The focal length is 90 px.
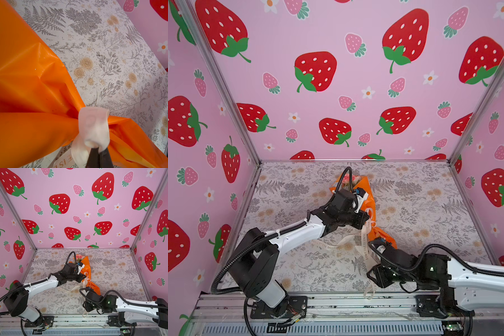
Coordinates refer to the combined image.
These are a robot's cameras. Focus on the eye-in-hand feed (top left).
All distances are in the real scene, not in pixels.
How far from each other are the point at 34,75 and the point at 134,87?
11.98 inches

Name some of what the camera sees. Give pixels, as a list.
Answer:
- cream printed ribbon (92, 124)

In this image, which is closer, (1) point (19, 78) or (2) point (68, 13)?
(1) point (19, 78)

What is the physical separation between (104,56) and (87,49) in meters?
0.064

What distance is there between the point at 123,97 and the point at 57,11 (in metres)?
0.329

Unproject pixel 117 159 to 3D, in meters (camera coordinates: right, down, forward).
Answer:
(0.053, 0.111, 0.135)

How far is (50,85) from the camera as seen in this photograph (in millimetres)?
168

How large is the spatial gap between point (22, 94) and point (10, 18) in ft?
0.312

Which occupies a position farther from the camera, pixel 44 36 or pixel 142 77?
pixel 142 77

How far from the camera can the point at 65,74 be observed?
0.561 ft

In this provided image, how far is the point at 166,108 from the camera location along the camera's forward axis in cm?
33.4

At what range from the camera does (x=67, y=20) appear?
0.321m

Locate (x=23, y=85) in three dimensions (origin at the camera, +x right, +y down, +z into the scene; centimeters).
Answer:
(-8.0, 0.3, 14.4)

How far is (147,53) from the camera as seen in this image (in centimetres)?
41.9

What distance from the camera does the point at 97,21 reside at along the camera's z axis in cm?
37.0

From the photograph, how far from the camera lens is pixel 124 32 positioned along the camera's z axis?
409 mm

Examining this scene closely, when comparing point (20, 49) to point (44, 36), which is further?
point (44, 36)

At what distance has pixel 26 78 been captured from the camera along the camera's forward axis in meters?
0.149
